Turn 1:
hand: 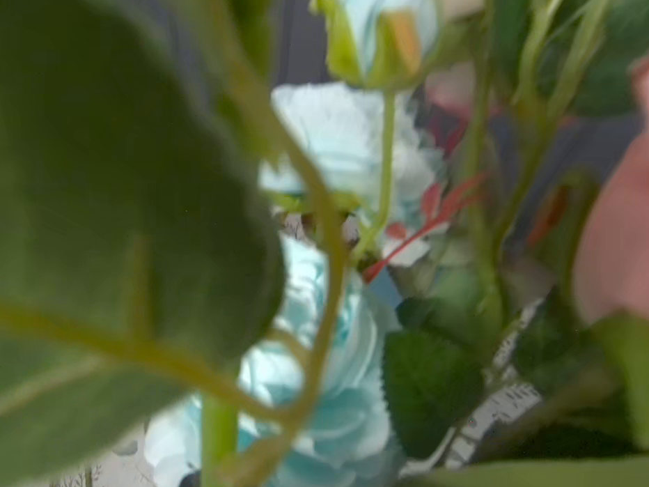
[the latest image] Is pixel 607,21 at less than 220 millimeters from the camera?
Yes.
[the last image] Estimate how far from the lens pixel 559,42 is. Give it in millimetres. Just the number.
137
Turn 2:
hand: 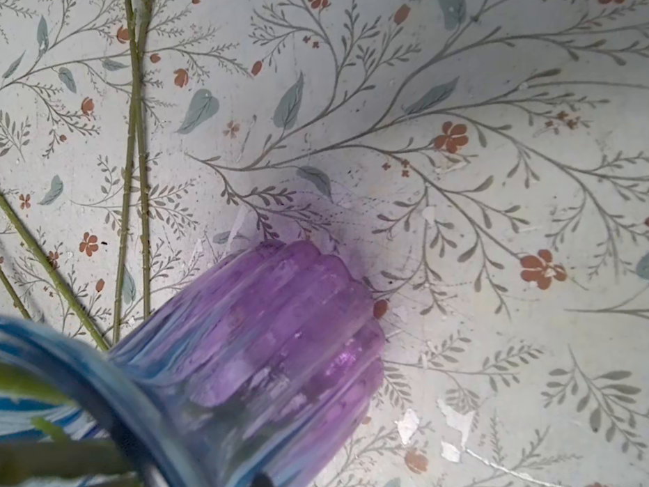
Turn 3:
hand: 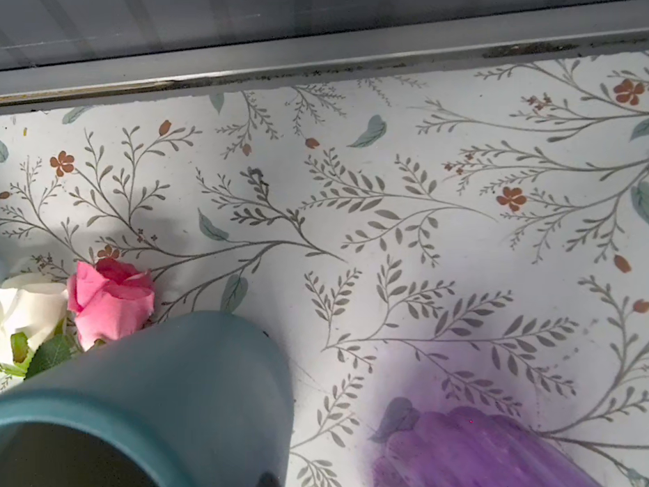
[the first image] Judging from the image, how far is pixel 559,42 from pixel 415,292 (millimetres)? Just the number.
75
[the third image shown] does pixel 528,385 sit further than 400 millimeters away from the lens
No.
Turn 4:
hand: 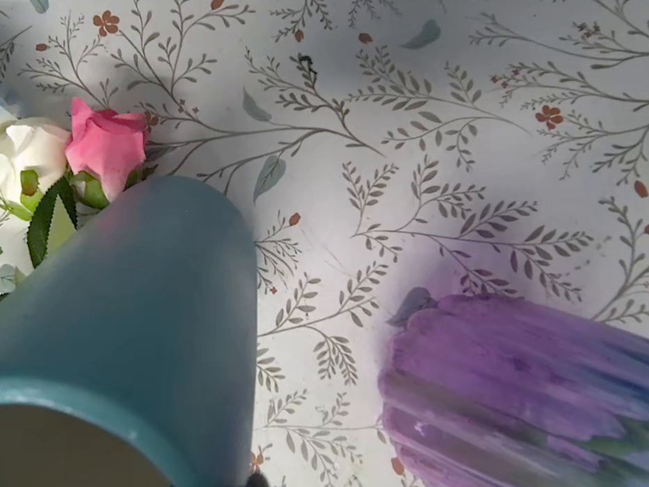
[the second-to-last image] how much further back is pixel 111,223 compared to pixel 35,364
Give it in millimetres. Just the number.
48
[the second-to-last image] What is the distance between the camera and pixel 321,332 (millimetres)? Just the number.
298
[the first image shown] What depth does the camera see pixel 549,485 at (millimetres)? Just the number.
99
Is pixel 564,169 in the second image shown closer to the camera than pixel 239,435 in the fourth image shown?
No.
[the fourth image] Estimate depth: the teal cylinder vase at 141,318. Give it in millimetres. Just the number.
95
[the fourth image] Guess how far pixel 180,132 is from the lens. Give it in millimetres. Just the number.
301
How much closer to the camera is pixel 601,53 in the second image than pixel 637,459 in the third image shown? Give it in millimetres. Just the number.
41
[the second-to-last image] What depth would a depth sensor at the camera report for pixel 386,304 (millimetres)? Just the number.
302
